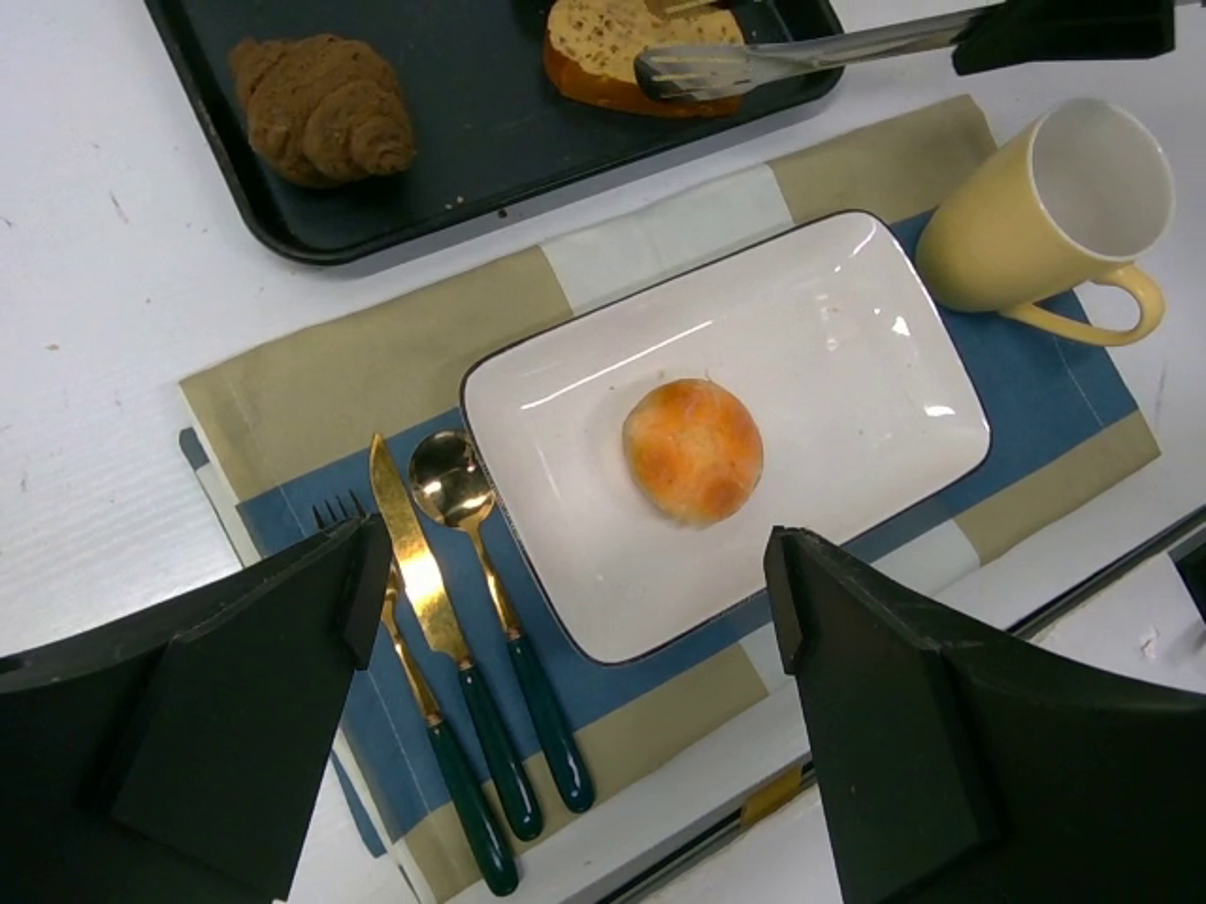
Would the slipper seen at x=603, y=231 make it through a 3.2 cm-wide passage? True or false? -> No slipper in view
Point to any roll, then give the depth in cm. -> x=694, y=449, 32.9 cm
